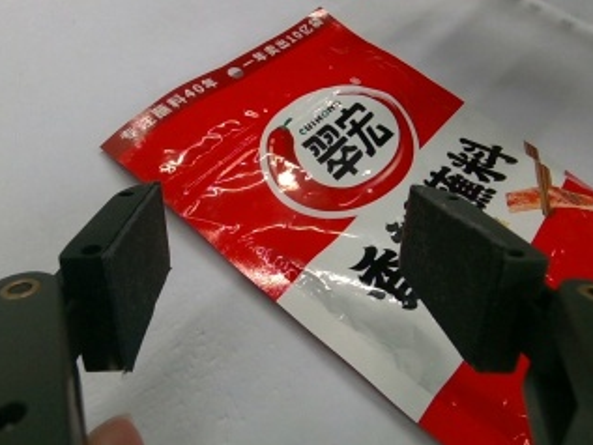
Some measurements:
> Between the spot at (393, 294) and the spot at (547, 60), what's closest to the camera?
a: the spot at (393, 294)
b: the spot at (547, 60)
a
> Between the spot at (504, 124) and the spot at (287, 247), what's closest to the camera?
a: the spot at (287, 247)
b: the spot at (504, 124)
a
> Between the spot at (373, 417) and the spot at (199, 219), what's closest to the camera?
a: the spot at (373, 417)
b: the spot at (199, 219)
a
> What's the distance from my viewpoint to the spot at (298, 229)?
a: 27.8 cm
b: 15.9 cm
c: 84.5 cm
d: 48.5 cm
b
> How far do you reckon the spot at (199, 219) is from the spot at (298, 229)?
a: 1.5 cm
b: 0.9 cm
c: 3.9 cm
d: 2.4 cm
c
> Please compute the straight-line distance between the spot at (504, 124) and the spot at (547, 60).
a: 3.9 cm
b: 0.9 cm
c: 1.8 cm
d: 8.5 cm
d
